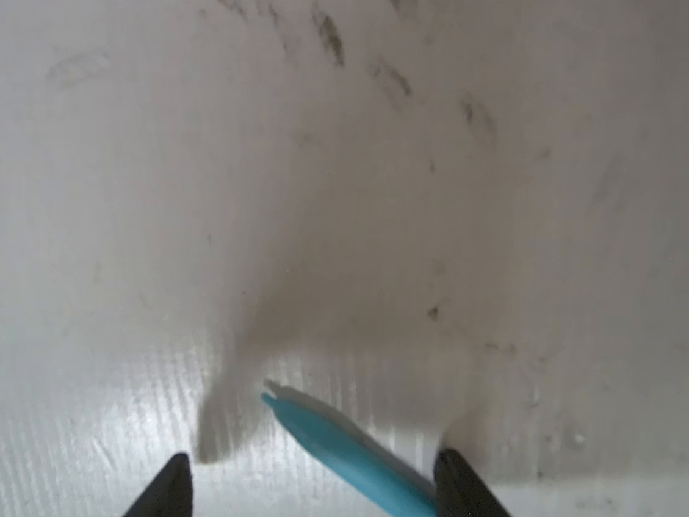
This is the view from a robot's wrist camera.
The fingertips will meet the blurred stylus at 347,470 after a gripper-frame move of 0.010 m to the right, 0.004 m up and 0.000 m back.
